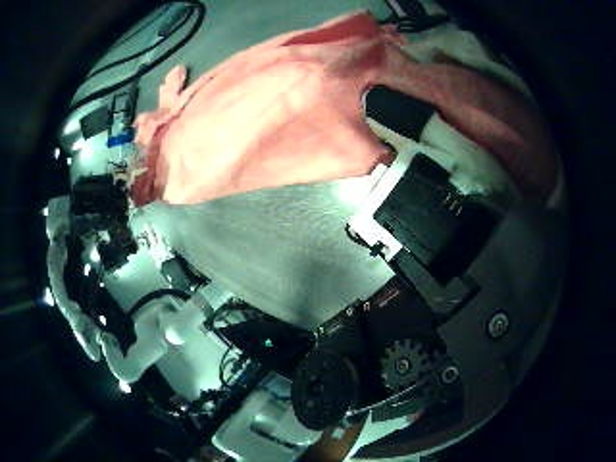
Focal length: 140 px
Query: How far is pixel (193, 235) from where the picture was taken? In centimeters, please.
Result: 31.5
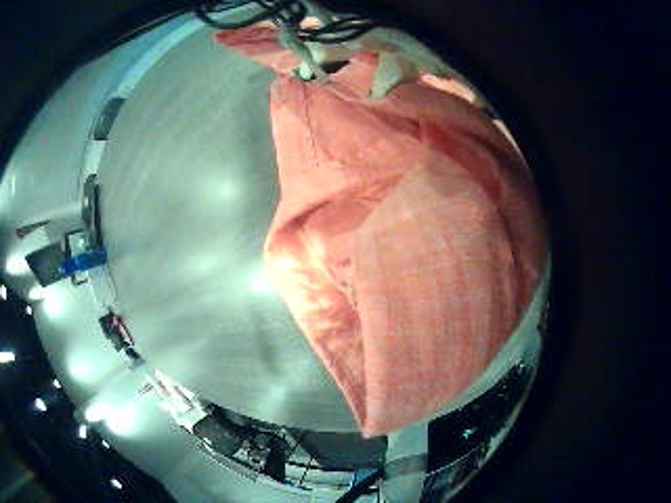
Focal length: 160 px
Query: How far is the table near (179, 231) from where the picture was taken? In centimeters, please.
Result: 18.3
